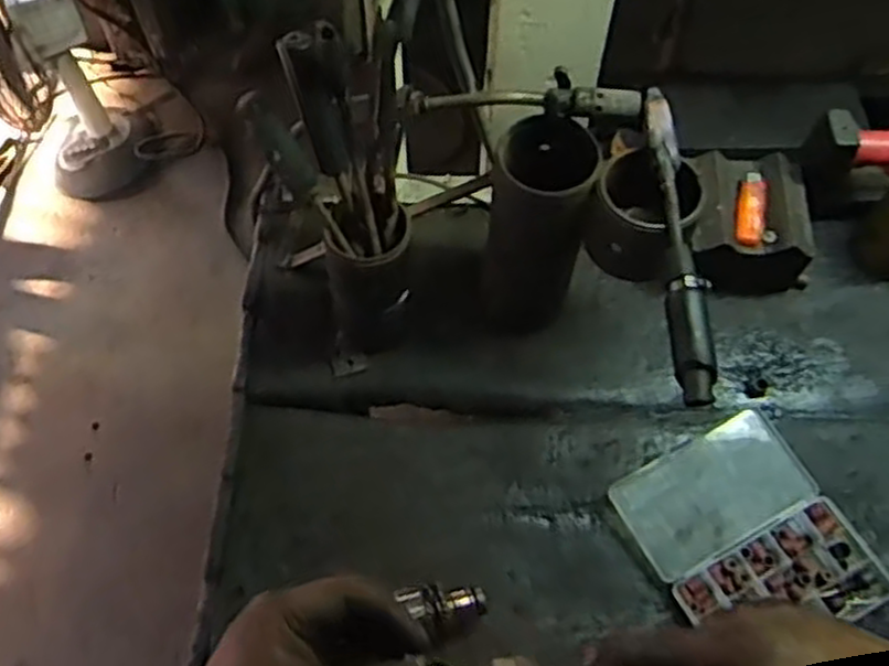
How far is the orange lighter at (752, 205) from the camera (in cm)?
85.1
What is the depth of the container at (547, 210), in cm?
80.8
